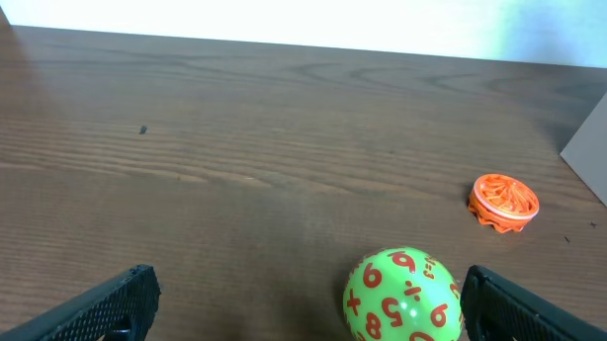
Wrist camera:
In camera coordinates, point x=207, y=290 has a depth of 22.1 cm.
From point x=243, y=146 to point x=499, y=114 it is 33.2 cm.
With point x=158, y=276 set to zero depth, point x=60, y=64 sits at 23.4 cm.
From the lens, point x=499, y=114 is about 41.5 cm away.
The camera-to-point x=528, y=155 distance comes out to 35.3 cm.
